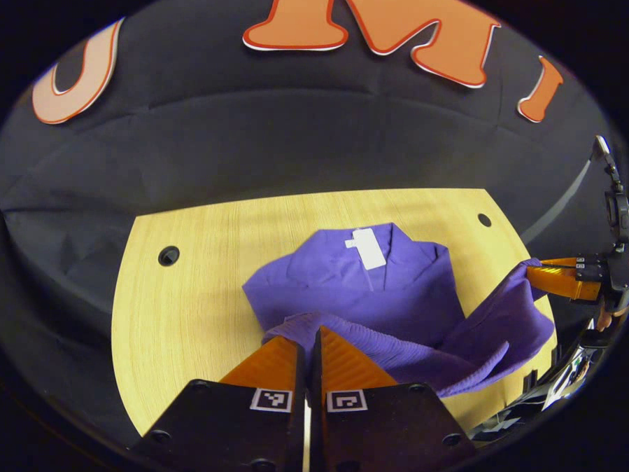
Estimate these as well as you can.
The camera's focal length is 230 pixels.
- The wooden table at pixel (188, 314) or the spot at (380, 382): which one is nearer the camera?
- the spot at (380, 382)
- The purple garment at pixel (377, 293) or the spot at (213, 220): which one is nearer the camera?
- the purple garment at pixel (377, 293)
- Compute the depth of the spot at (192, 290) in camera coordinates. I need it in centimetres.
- 35.6 cm
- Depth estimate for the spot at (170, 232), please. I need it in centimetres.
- 42.8 cm
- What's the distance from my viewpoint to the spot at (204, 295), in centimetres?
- 35.3 cm
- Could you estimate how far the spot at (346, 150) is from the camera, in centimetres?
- 38.7 cm
